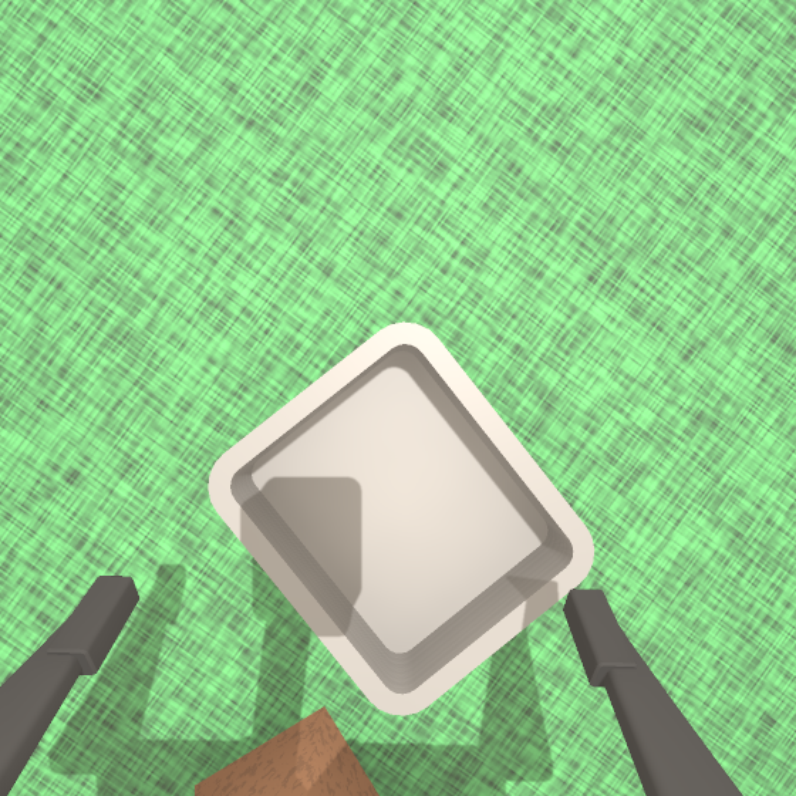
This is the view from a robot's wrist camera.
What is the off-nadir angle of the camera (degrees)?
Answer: 2°
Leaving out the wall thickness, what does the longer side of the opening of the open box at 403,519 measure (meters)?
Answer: 0.08 m
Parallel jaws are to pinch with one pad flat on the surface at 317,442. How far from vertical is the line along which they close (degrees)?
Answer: 0°
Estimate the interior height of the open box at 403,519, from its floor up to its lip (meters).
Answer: 0.02 m
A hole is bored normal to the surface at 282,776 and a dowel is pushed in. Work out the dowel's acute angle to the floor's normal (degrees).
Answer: 90°
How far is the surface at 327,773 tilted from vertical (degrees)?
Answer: 0°
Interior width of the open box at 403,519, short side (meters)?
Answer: 0.07 m
